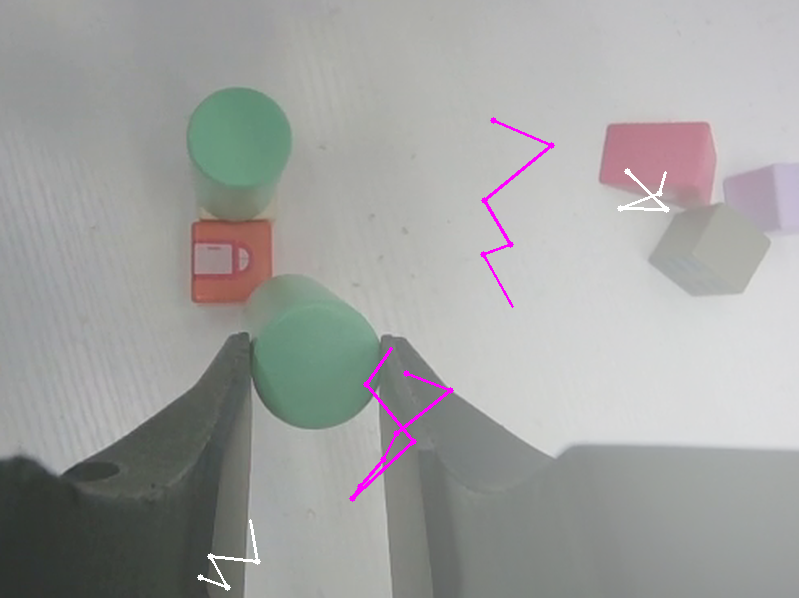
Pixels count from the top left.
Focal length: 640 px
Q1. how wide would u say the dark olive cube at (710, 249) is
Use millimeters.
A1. 39

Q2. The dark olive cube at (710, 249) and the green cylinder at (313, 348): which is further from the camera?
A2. dark olive cube

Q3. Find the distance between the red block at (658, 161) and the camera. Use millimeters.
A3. 276

